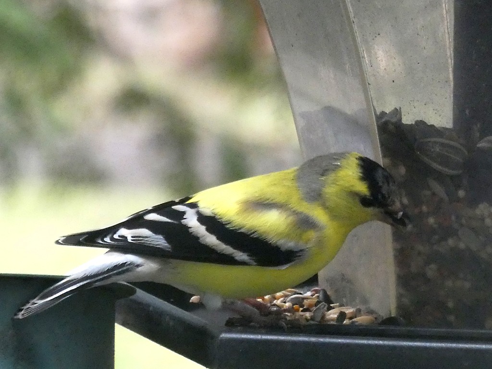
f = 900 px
camera-to-american goldfinch distance - 26.2 centimeters
camera-to-pixel 381,131 distance - 26.6 centimeters
camera-to-pixel 276,34 distance - 29.7 centimeters
camera-to-pixel 369,183 distance - 27.0 centimeters
camera-to-pixel 452,32 distance - 24.6 centimeters
